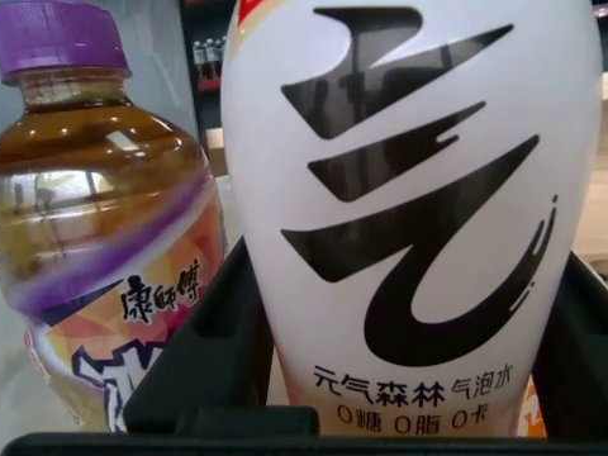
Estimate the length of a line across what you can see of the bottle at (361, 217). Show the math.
Actual size ≈ 5.9 cm
Edges: (241, 217), (578, 217)
Size in pixels = 578 − 241 = 337 px
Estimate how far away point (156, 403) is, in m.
0.07
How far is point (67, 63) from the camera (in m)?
0.11
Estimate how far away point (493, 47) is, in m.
0.05
